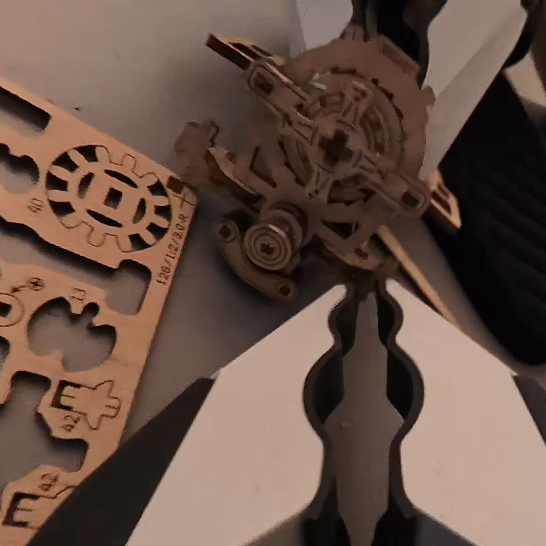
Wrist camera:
Q: Does the camera see pixel (260, 365) from a shorter distance than pixel (117, 272)? (yes/no)
A: yes
Q: does pixel (278, 322) exceed 10 cm in distance from the camera
(yes/no)
A: yes
Q: Which of pixel (243, 310) or pixel (150, 332) is the shorter distance from the camera?
A: pixel (150, 332)
Q: What is the depth value of pixel (35, 516) in cm? A rough figure will do.
A: 11 cm
Q: How far off is pixel (419, 407) from whoever took this picture in cm? A rough figure will do.
A: 8 cm
Q: How far is pixel (260, 365) to pixel (278, 322) in cm? A rough figure will do.
A: 6 cm
